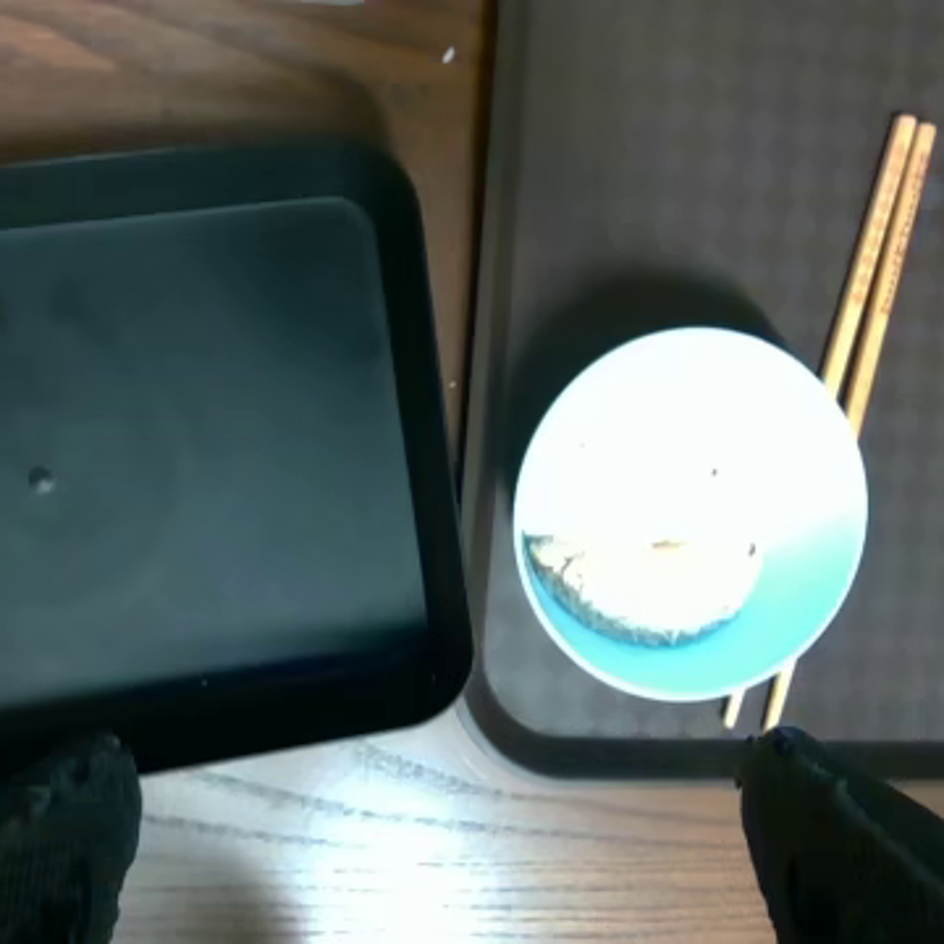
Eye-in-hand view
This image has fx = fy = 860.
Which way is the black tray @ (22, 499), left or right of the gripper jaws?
Left.
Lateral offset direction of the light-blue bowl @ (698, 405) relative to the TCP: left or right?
Right.
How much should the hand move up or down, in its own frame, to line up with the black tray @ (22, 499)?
0.063 metres down.
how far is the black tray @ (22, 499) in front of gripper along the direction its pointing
Roughly 0.186 metres.
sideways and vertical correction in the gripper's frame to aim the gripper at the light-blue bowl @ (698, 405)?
0.093 metres right; 0.037 metres down.
